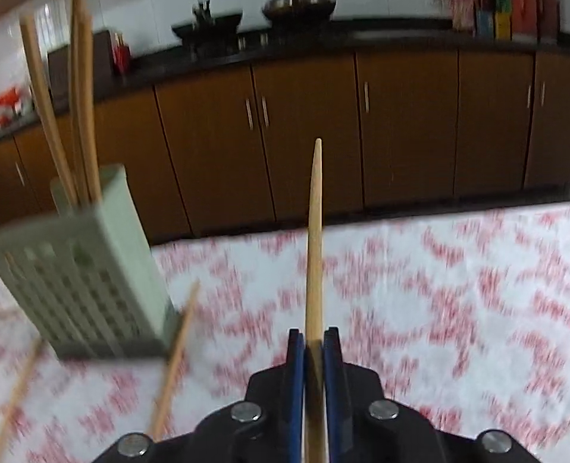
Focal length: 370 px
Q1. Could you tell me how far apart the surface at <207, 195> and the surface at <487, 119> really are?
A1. 1.19 m.

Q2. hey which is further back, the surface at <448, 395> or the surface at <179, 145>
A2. The surface at <179, 145>.

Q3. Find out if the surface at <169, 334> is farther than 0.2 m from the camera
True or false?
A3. True.

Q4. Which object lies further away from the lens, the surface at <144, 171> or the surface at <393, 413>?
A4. The surface at <144, 171>.

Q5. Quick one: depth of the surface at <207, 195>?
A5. 1.47 m.

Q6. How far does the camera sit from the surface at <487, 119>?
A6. 1.28 m.

